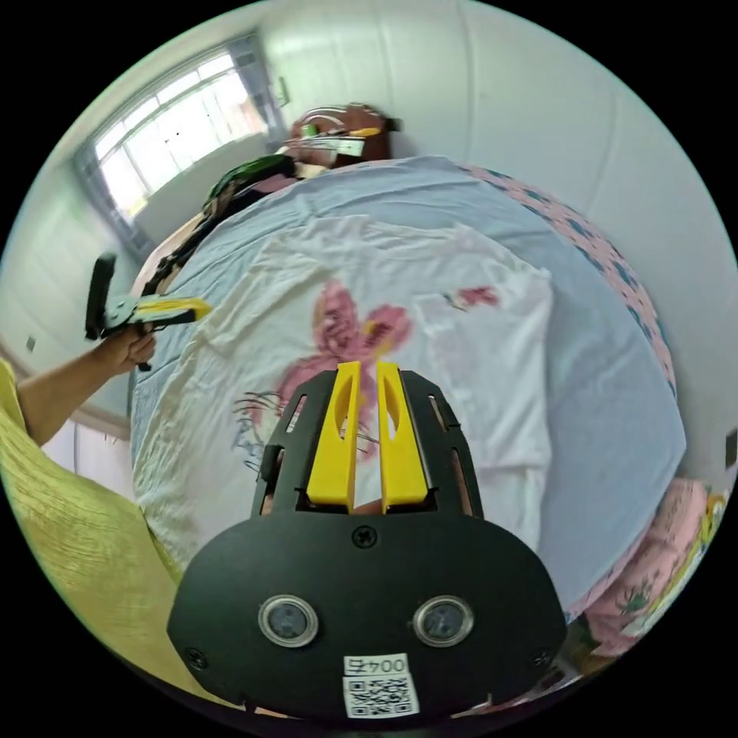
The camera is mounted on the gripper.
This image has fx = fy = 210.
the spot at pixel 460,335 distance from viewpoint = 260 millimetres
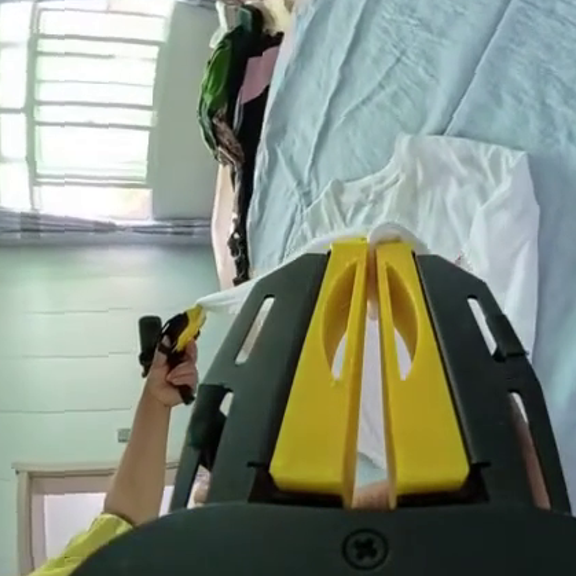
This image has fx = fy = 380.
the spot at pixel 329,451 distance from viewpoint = 65 millimetres
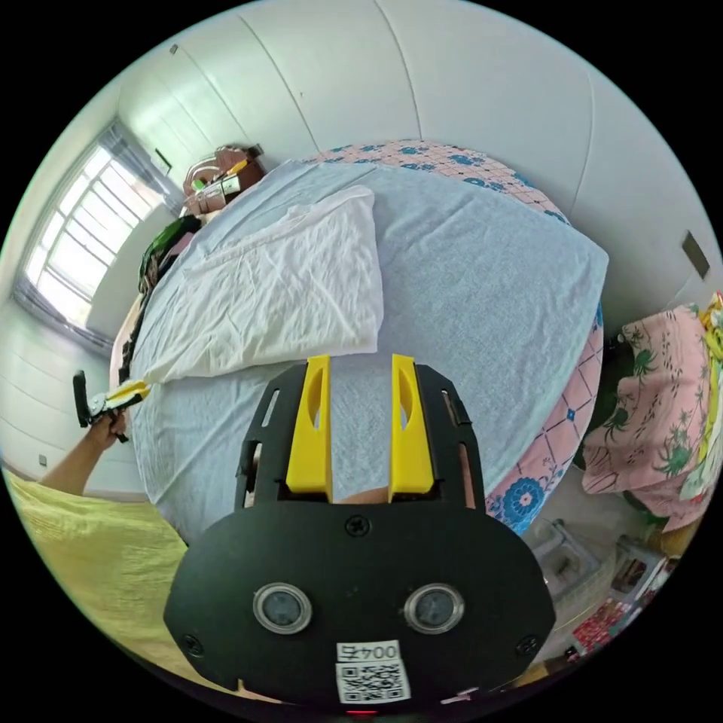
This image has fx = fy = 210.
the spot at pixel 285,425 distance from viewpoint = 76 millimetres
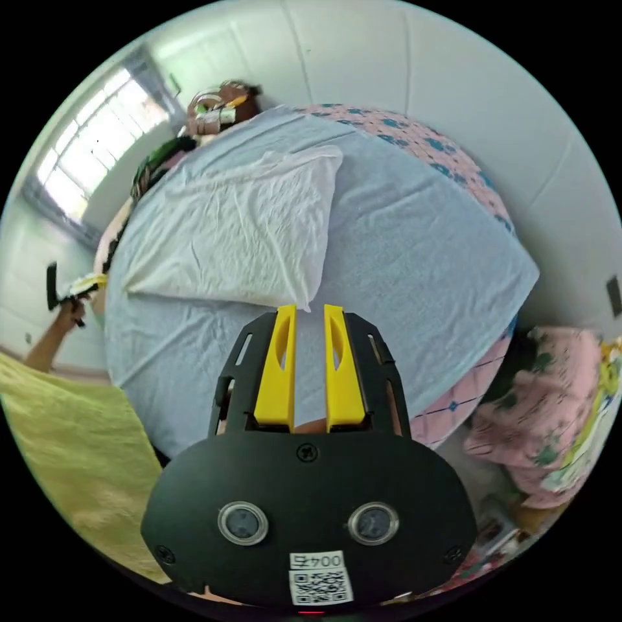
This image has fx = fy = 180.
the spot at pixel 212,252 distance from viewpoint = 318 millimetres
